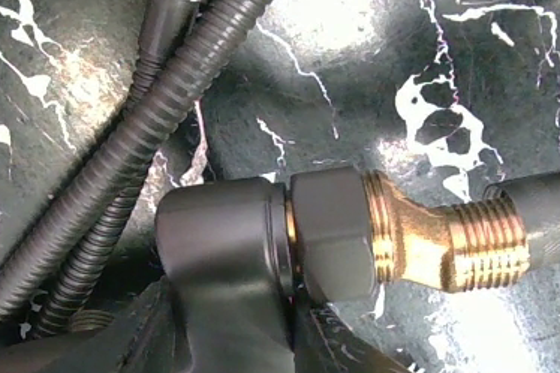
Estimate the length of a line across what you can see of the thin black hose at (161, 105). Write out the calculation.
Real size ≈ 1.2 cm
Endpoints: (147, 95), (180, 120)
Size in pixels = √((180 − 147)² + (120 − 95)²) = 41 px
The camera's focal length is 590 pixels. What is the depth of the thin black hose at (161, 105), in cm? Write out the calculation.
Depth = focal length × real size / size in pixels = 590 × 1.2 / 41 = 17.3 cm
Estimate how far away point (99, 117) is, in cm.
19.2
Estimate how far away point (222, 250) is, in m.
0.127
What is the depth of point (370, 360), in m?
0.094
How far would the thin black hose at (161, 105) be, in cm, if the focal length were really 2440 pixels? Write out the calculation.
Depth = focal length × real size / size in pixels = 2440 × 1.2 / 41 = 71.4 cm
